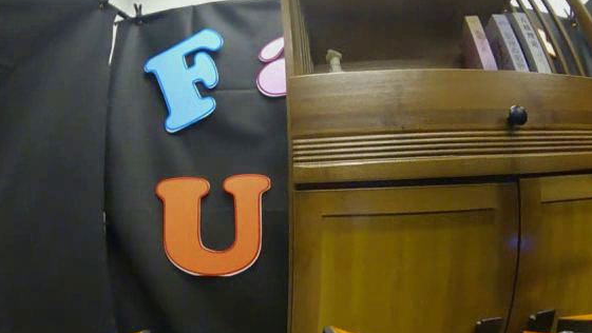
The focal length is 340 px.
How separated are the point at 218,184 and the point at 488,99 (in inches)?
25.87

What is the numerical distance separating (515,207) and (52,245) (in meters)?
0.830

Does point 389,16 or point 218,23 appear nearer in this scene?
point 389,16

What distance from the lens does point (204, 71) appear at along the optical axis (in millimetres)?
880

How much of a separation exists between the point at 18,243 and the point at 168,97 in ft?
1.917

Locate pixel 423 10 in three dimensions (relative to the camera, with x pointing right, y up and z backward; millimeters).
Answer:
(331, 442, -720)

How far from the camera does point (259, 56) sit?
2.976 ft

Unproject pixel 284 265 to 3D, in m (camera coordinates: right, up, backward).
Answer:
(-0.024, -0.273, -0.792)

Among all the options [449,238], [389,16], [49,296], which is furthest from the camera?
[389,16]

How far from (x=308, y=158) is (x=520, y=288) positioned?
326mm

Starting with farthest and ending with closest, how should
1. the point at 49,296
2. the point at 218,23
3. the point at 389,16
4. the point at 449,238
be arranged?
the point at 218,23 > the point at 389,16 > the point at 49,296 > the point at 449,238

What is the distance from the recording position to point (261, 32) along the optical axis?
93.0cm

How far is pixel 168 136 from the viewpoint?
2.801 ft

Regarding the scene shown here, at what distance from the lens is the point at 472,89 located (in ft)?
1.189

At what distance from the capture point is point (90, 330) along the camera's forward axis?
1.999 ft

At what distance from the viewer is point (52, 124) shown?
61.2 cm

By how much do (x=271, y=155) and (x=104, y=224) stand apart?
47.4cm

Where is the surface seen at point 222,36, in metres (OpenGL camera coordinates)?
(-0.205, 0.441, -0.914)

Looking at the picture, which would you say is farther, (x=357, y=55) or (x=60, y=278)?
(x=357, y=55)

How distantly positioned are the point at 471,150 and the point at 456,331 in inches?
9.50

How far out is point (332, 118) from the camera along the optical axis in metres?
0.371

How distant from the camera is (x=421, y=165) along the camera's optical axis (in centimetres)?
34.9

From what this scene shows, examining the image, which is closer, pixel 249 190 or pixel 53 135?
pixel 53 135
